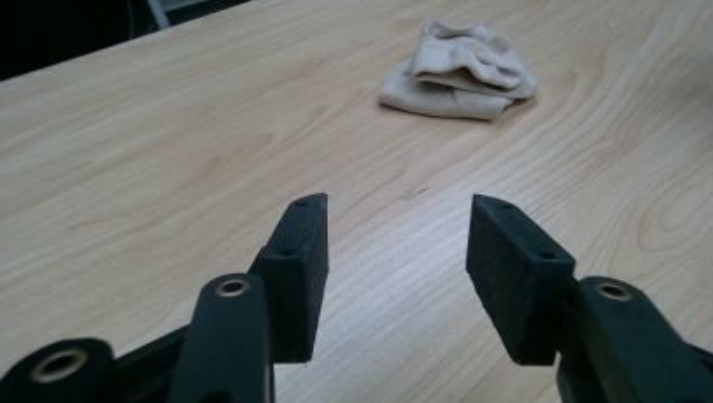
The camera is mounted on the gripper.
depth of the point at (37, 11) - 115.6 centimetres
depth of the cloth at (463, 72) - 27.4 centimetres
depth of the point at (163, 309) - 19.4 centimetres
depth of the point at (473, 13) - 39.5 centimetres
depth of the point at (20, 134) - 29.9 centimetres
